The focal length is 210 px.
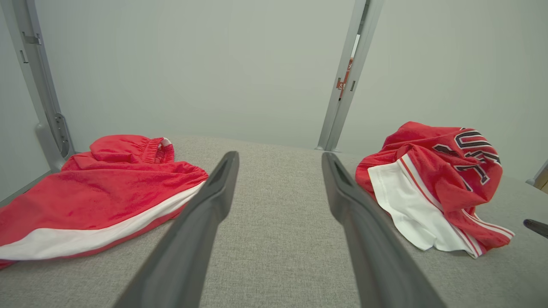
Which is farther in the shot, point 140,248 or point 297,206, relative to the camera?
point 297,206

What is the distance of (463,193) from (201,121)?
735mm

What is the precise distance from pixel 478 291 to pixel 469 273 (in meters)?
0.022

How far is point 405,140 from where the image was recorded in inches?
13.57

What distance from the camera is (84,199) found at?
0.229 m

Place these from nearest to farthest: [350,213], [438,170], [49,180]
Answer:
1. [350,213]
2. [49,180]
3. [438,170]

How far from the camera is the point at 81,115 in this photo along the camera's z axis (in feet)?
2.481

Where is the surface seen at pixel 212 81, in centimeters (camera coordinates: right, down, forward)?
(-20.5, -22.3, 70.2)

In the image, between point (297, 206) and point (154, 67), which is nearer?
point (297, 206)

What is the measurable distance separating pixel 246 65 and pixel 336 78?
30.2cm

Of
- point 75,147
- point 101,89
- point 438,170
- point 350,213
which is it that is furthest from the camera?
point 75,147

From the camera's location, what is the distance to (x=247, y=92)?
0.718 meters

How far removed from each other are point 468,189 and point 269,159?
0.301 metres

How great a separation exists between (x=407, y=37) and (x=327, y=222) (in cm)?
66.8

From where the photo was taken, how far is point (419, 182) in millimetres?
293

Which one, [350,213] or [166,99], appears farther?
[166,99]

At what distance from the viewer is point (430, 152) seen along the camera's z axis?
0.953 ft

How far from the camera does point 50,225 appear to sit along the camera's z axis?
20.1cm

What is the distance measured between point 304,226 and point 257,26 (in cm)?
59.8

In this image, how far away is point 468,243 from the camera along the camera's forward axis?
26.2 centimetres

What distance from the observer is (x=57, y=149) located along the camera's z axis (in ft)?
2.283

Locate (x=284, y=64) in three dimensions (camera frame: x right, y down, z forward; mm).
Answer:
(37, -269, 676)

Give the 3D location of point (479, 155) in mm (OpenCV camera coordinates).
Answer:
(271, 11, 265)
